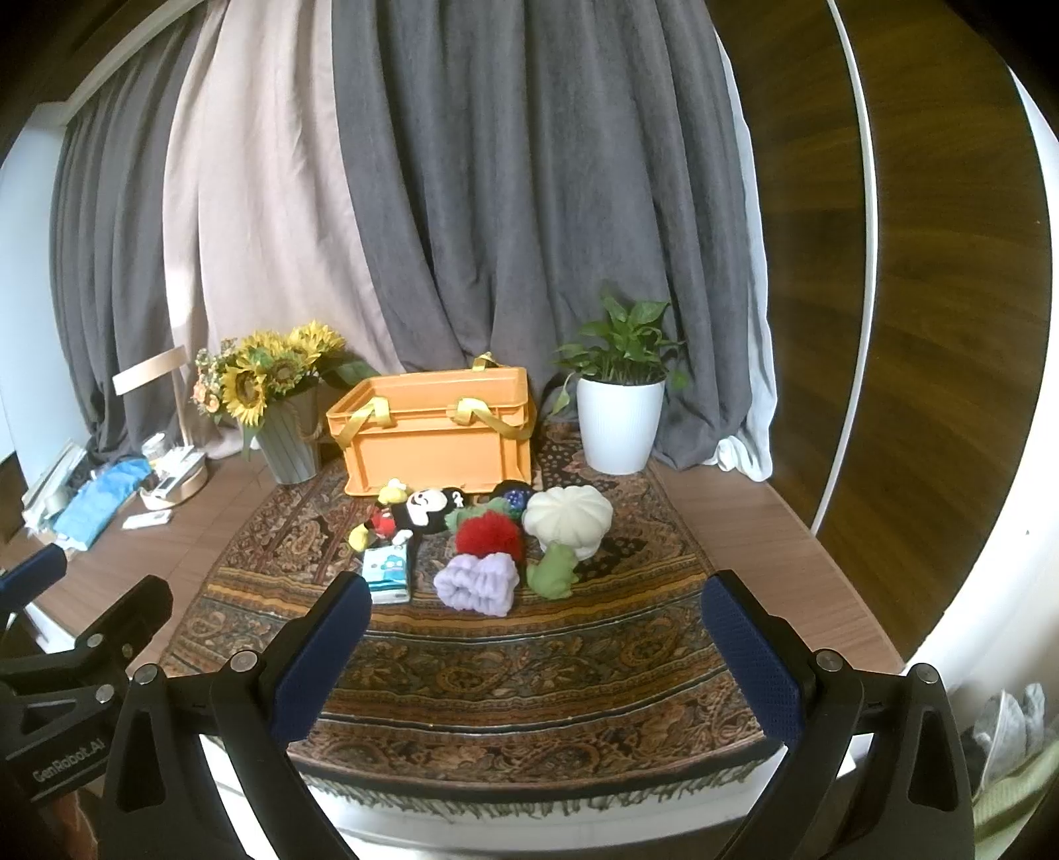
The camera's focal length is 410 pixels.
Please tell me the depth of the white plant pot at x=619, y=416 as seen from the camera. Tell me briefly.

I'd estimate 59.1 centimetres.

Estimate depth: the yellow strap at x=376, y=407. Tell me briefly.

About 52.4 centimetres from the camera.

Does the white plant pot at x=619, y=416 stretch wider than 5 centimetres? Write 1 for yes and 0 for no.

1

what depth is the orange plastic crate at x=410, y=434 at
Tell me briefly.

The depth is 55.6 centimetres.

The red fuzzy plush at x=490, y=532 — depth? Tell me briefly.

About 44.4 centimetres.

